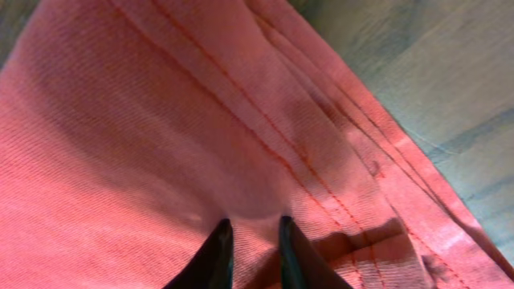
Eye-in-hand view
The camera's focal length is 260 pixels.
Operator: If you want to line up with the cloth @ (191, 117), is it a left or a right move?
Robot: Pretty sure it's left.
